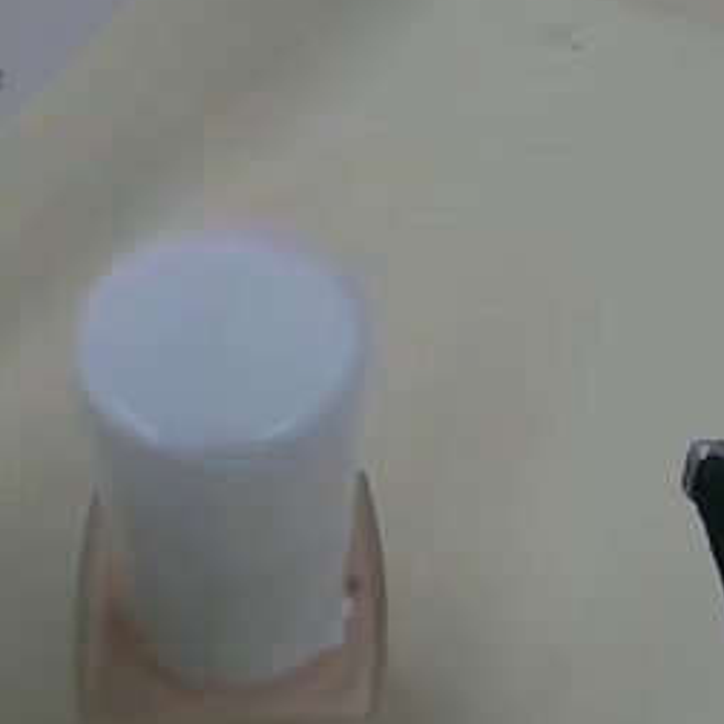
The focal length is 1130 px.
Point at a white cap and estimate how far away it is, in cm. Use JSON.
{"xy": [219, 349], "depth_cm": 9.0}
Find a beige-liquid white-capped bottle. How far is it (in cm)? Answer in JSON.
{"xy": [234, 613], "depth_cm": 10.6}
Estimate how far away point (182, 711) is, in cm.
12.0
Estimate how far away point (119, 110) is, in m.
0.262
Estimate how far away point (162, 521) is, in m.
0.095
